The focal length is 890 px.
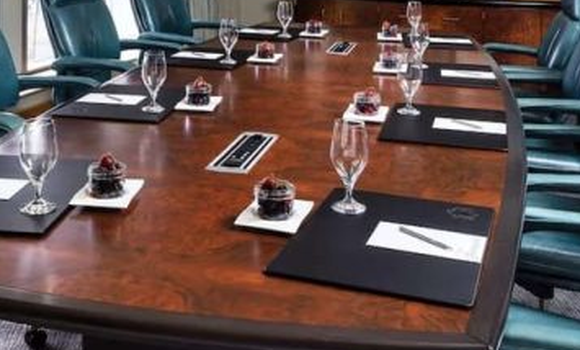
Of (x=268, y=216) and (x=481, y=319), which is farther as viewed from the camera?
(x=268, y=216)

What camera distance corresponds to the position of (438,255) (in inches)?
52.2

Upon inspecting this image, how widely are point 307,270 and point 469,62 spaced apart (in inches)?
86.1

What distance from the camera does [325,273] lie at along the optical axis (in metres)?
1.24

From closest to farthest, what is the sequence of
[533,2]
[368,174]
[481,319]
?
[481,319], [368,174], [533,2]

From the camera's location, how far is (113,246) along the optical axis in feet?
4.40

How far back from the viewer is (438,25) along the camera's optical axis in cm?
556

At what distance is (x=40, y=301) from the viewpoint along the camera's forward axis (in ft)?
3.74

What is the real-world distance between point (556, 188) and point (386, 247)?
778 millimetres

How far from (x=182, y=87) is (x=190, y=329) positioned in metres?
1.62

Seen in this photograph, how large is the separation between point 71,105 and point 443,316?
1.46m

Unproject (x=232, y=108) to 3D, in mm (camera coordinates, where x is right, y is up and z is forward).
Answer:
(-154, 178, 2381)

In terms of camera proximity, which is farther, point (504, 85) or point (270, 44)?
point (270, 44)

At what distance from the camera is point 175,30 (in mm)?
4575

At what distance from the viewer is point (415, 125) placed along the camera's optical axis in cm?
220

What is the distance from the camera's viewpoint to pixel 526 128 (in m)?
2.60

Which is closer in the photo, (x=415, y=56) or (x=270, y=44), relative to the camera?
(x=415, y=56)

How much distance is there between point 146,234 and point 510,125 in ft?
3.79

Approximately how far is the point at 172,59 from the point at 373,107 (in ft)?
3.69

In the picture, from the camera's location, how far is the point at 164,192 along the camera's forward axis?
162 cm

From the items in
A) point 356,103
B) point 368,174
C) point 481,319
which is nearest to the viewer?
point 481,319

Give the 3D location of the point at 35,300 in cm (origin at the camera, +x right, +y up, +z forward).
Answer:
(-33, -16, 114)

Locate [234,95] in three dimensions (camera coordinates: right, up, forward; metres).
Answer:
(-0.16, 0.23, 2.57)
